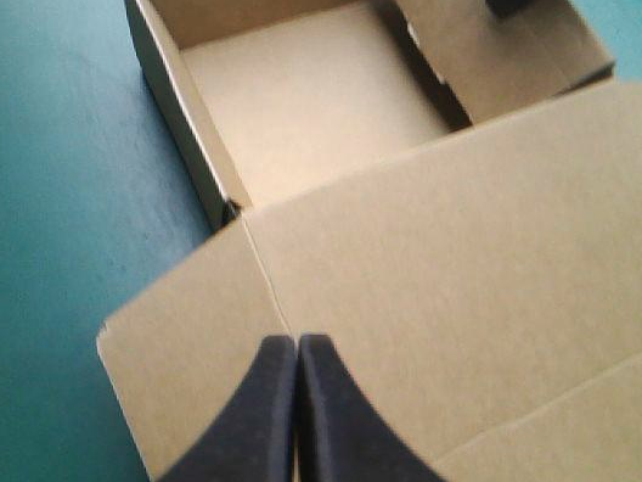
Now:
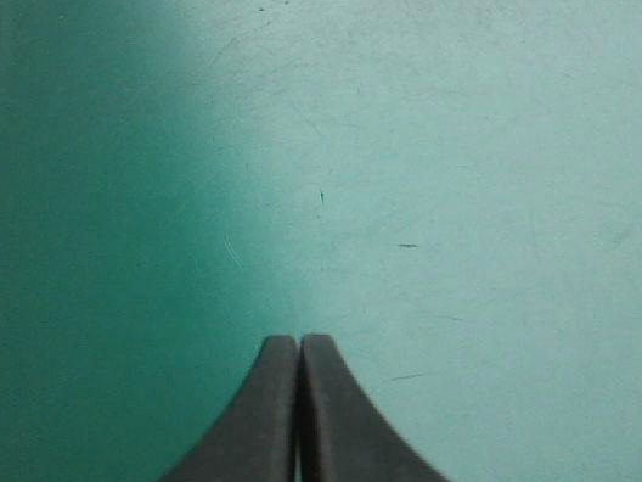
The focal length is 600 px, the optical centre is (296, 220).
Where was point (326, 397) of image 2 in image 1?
on the gripper
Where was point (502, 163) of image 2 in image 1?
hidden
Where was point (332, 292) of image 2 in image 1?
out of view
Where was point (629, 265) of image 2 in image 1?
out of view
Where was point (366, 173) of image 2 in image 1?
hidden
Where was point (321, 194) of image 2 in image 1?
hidden
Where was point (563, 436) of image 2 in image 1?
out of view
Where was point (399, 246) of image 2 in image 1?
out of view
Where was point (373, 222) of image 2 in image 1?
out of view
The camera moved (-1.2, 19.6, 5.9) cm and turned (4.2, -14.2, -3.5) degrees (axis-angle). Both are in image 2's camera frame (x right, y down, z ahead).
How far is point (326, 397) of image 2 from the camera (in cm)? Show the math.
In image 1: it moves with the camera, so can't triangulate
Estimated depth ≈ 9.1 cm
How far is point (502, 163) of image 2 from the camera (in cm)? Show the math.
In image 1: hidden, so can't triangulate
Estimated depth ≈ 30.2 cm
